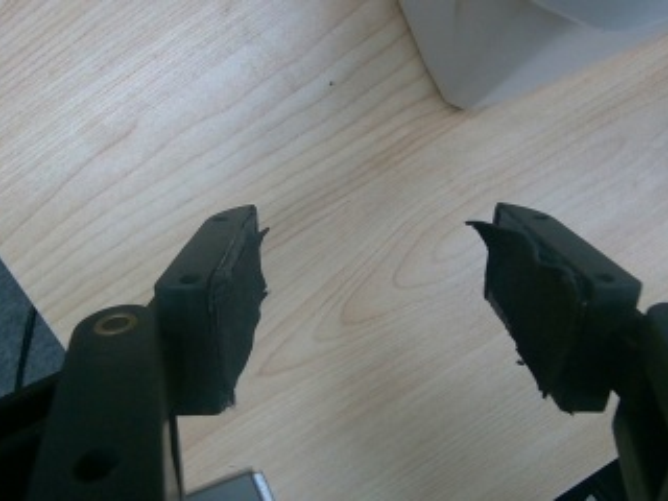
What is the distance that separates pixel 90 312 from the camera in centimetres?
21.6

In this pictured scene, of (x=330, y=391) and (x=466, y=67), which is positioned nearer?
(x=466, y=67)

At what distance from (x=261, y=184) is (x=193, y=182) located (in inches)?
1.26

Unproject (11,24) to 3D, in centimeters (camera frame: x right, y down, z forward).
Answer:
(-14.6, -10.3, 20.8)

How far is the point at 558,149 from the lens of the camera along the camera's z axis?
0.21 metres

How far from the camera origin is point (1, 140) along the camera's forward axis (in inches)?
8.32

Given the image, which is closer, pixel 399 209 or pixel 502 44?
pixel 502 44

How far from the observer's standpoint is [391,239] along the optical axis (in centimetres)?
21.4

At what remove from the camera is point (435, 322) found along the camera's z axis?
0.22 m

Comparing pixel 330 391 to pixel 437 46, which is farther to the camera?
pixel 330 391

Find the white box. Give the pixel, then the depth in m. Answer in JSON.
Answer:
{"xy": [518, 53], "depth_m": 0.142}

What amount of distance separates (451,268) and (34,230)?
197 millimetres

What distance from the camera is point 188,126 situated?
0.21 m

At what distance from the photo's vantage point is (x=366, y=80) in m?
0.21

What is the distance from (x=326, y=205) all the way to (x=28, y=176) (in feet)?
0.46

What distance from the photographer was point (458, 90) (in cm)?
18.9

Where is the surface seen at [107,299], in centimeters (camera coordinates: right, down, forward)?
(-10.7, 2.3, 21.6)

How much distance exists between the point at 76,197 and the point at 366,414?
0.17m
